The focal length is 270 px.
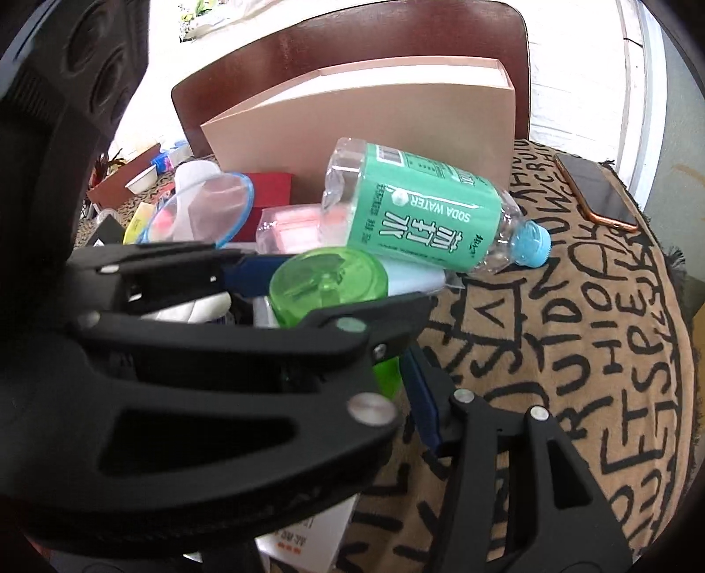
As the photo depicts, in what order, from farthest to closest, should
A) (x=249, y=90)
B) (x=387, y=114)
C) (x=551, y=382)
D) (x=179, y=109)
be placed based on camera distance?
(x=179, y=109) → (x=249, y=90) → (x=387, y=114) → (x=551, y=382)

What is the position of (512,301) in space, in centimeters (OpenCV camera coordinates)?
(10.7, 1.4, 14.8)

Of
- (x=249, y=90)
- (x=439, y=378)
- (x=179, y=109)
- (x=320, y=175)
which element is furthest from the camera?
(x=179, y=109)

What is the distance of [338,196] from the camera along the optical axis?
0.423ft

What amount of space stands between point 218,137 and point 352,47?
275mm

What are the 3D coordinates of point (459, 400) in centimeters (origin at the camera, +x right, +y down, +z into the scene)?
(3.6, 3.7, 7.2)

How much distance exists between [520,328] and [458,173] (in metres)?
0.098

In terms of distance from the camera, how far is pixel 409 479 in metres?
0.095

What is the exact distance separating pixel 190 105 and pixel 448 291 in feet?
2.451

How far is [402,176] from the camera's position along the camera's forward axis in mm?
122

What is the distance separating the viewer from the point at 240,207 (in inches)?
6.88

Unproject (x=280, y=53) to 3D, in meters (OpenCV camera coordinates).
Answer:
(-0.114, -0.410, 0.357)

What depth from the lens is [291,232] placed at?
16.9 cm

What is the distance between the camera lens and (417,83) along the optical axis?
0.123 meters

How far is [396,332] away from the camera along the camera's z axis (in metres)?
0.089

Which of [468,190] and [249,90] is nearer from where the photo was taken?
[468,190]

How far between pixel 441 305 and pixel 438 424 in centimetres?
10.2

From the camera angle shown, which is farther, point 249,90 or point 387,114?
point 249,90

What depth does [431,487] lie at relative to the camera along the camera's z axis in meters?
0.089

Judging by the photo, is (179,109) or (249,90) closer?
(249,90)

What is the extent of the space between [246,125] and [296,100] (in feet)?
0.216

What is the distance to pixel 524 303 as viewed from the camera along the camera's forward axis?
0.144 m

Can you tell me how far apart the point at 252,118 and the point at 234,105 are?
415mm
